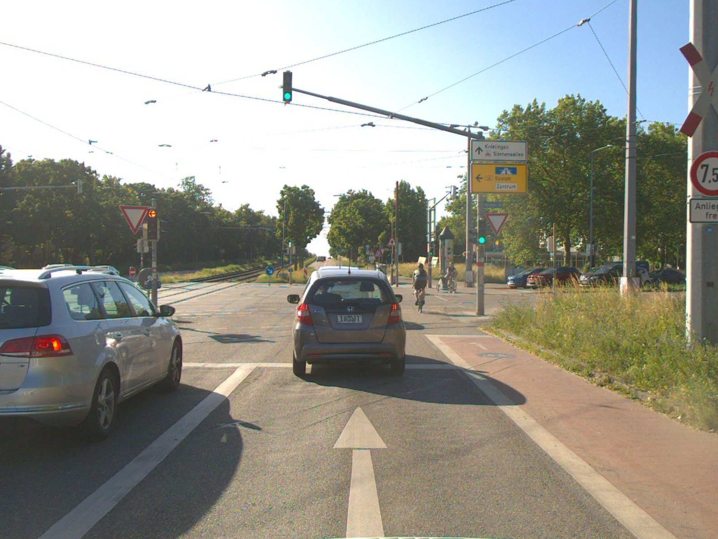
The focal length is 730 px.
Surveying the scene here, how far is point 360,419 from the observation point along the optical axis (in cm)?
763

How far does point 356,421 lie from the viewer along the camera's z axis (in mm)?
7556

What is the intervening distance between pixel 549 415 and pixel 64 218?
260ft

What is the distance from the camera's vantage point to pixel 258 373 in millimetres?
10827

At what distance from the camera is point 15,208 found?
8034 cm

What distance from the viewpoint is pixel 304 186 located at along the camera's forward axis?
79.2m

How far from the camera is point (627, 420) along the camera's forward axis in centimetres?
780

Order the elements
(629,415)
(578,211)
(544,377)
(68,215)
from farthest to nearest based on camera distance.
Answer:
1. (68,215)
2. (578,211)
3. (544,377)
4. (629,415)

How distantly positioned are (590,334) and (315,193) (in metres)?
69.4

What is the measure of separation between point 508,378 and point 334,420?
3.87 meters

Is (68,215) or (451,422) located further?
(68,215)

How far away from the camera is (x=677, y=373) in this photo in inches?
347

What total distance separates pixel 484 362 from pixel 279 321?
10.1m

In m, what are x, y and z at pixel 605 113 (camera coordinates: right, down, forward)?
(23.86, -14.35, 70.05)

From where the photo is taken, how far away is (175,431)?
7043mm

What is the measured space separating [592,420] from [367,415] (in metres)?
2.42

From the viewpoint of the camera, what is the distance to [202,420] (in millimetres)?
7529

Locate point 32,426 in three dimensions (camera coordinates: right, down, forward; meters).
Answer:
(-2.54, 1.17, 5.77)

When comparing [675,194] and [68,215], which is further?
[68,215]

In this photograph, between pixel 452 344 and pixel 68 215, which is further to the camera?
pixel 68 215

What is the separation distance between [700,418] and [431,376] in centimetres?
407

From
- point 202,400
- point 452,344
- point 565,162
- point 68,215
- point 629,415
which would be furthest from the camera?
point 68,215

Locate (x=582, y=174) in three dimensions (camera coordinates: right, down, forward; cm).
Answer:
(2135, -865, 6927)
